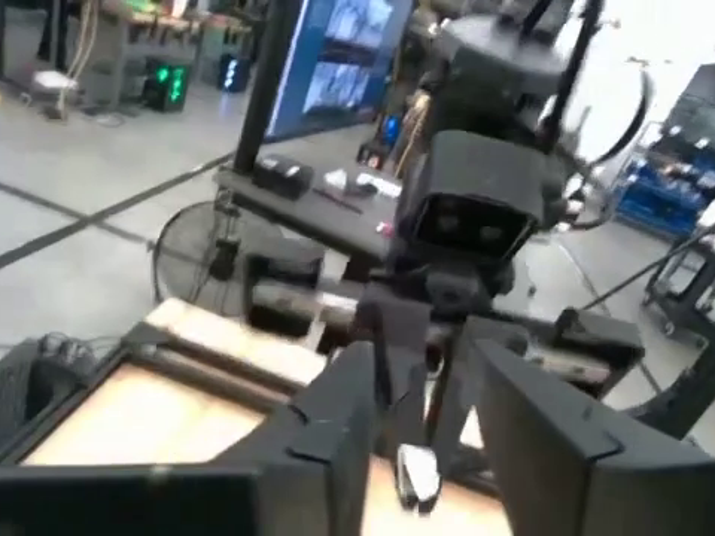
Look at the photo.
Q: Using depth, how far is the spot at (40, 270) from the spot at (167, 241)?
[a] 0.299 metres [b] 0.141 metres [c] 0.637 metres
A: [c] 0.637 metres
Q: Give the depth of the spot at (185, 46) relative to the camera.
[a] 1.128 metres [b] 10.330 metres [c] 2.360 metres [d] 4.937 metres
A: [d] 4.937 metres
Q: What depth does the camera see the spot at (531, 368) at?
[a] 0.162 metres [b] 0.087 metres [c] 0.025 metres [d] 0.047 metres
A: [b] 0.087 metres
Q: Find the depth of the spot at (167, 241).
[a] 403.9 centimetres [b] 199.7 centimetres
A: [b] 199.7 centimetres
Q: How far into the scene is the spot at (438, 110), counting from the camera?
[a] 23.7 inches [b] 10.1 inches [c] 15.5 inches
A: [b] 10.1 inches
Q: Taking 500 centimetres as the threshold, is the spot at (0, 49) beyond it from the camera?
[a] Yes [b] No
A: [b] No
